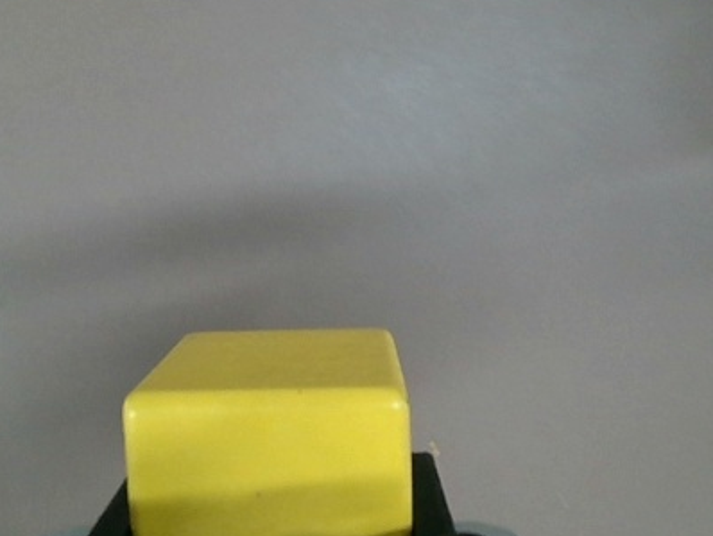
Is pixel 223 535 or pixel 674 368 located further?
pixel 674 368

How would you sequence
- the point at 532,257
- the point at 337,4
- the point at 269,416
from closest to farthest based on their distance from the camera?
1. the point at 269,416
2. the point at 337,4
3. the point at 532,257

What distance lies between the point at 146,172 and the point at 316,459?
288 millimetres

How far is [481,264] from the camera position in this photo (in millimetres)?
389

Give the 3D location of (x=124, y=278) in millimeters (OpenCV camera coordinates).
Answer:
(-130, 6, 384)

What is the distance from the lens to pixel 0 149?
0.370 metres

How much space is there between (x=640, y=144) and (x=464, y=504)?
226 millimetres

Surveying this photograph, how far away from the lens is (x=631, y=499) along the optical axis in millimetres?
413

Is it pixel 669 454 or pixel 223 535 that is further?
pixel 669 454

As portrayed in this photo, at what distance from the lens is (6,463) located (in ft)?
1.305

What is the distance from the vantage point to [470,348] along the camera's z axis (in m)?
0.396

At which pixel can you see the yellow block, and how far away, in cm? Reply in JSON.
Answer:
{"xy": [266, 501], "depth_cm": 12.3}

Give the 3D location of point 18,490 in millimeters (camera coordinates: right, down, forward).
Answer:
(-197, 129, 401)

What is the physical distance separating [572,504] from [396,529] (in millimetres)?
324

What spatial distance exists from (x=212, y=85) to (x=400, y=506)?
0.295 metres

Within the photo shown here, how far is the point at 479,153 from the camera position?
37.9 cm

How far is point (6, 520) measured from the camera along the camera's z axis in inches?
15.88

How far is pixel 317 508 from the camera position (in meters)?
0.123
